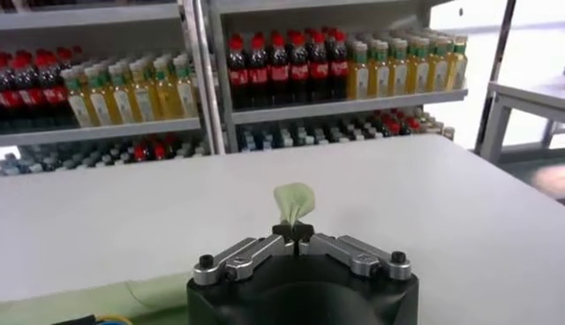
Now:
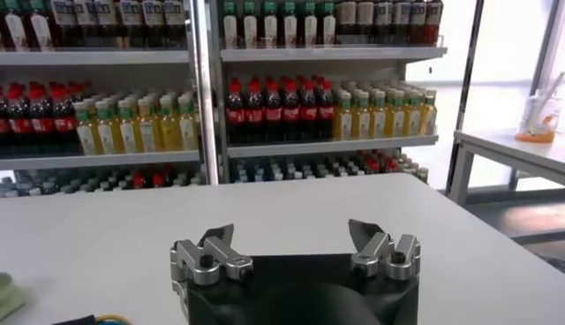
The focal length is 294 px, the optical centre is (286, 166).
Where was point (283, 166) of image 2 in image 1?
[293, 131]
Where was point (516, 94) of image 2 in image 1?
[562, 37]
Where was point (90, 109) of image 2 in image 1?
[79, 76]
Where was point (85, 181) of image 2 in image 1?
[87, 155]
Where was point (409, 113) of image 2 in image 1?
[434, 65]
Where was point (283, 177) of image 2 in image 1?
[294, 143]
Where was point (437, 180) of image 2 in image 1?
[465, 140]
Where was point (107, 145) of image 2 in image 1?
[102, 116]
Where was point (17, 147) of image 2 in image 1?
[9, 121]
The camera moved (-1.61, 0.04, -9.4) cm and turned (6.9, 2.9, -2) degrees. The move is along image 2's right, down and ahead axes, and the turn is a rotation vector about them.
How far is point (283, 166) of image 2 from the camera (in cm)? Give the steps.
In image 1: (293, 131)
Lens distortion: small
Corrected for the turn = (293, 131) rotated by (-6.9, -2.9, 2) degrees = (279, 167)
Parallax in x = 279 − 283 = -4 px, too small to triangulate
Depth ≈ 134.8 cm
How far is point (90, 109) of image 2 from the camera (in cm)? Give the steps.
In image 1: (79, 76)
Lens distortion: small
Corrected for the turn = (79, 76) rotated by (-6.9, -2.9, 2) degrees = (66, 104)
Parallax in x = 66 − 90 = -24 px
Pixels from centre = 66 − 286 = -220 px
Depth = (focal length × move right − pixels from centre × move ahead) ÷ parallax = (294 × (-1.61) − (-220) × (-9.4)) ÷ (-24) = (-473.34 − 2068) ÷ (-24) = -2541.34 ÷ (-24) = 105.9 cm
